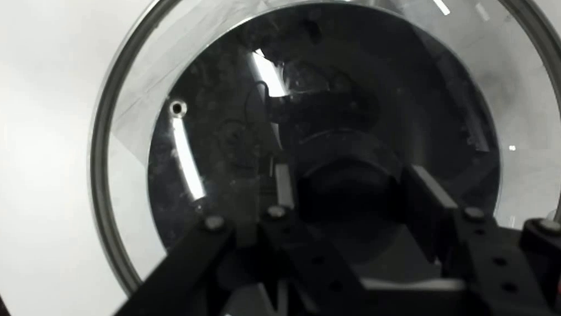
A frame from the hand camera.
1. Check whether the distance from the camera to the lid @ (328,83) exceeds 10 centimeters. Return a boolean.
true
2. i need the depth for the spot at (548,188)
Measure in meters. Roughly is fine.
0.39 meters or so.
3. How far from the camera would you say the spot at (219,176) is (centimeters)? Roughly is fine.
Roughly 20 centimeters from the viewpoint.
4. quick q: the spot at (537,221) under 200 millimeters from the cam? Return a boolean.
true
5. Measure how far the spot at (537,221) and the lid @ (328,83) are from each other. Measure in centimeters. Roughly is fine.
Around 10 centimeters, point to point.
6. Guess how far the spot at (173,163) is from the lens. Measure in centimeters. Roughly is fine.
20 centimeters.
